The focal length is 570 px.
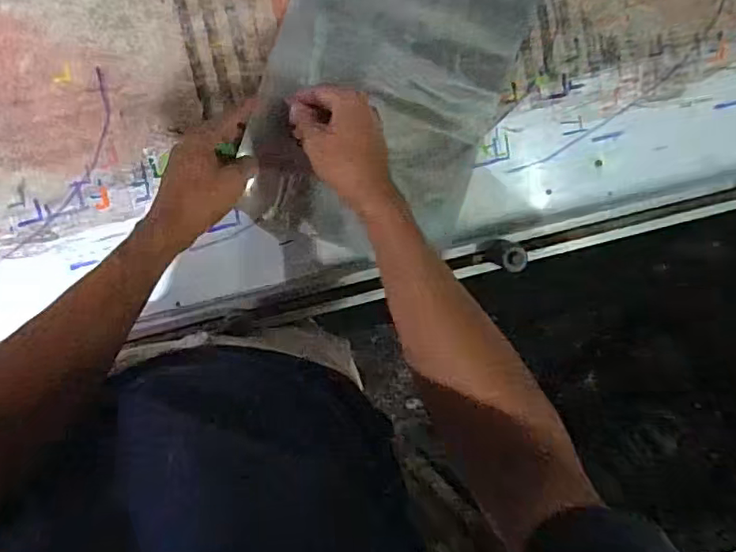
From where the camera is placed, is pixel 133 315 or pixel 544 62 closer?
pixel 133 315

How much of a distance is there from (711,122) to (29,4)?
73.6 cm

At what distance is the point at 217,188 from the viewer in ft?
1.530

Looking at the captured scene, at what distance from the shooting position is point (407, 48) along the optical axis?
0.587 m

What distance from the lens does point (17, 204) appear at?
54.0 centimetres

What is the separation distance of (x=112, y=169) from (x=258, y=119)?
16.1 cm

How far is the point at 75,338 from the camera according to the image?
0.384m

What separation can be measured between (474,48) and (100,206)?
0.433 m

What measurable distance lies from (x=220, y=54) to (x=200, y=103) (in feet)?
0.178

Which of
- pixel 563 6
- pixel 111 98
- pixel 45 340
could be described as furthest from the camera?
pixel 563 6

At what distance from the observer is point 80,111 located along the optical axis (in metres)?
0.528

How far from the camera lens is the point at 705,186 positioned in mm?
667

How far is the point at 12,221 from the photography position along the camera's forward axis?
21.38 inches

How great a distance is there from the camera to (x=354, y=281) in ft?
2.005

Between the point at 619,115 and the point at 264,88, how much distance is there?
39.4cm

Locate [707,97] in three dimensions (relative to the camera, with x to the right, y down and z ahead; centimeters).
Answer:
(37.1, -20.1, 65.3)

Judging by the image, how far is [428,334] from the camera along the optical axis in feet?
1.510

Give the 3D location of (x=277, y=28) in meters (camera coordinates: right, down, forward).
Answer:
(-0.093, -0.254, 0.546)

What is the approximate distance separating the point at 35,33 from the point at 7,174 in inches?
5.74

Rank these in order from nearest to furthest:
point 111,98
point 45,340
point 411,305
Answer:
1. point 45,340
2. point 411,305
3. point 111,98

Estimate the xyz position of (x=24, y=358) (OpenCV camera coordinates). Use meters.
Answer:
(-0.226, 0.054, 0.358)
